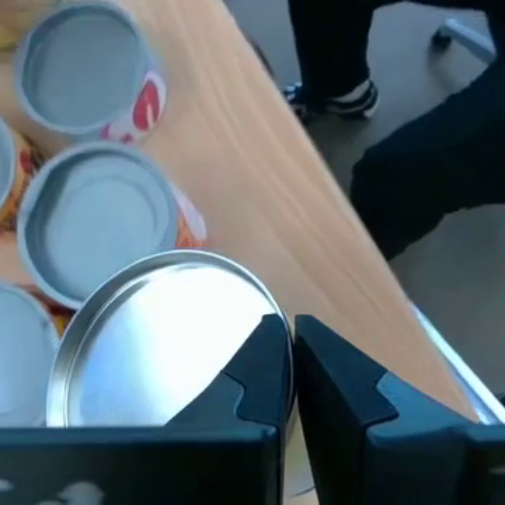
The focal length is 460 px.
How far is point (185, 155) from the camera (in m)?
0.226
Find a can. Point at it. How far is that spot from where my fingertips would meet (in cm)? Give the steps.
Where the fingertips would meet: pixel (289, 336), depth ≈ 11.0 cm
Can: pixel (91, 89), depth ≈ 21.1 cm
Ahead = object depth - fingertip depth = 21.1 - 11.0 = 10.1 cm
Right of the fingertips ≈ -8.3 cm
Down from the fingertips ≈ -9.7 cm
Straight-line distance = √(ahead² + right² + down²) = √(10.1² + (-8.3)² + (-9.7)²) = 16.3 cm
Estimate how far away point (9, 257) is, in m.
0.232
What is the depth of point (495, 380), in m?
0.992
